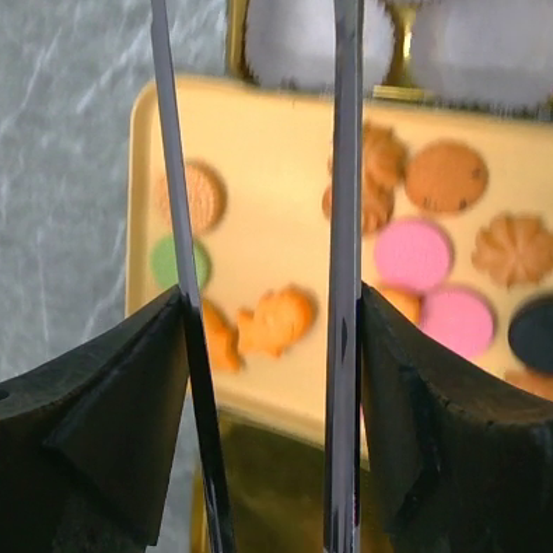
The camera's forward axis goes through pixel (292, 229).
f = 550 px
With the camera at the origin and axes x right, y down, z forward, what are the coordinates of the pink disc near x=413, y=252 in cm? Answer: (7.0, 1.3, 31.7)
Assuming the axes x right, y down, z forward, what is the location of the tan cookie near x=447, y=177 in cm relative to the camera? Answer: (8.5, -2.8, 29.9)
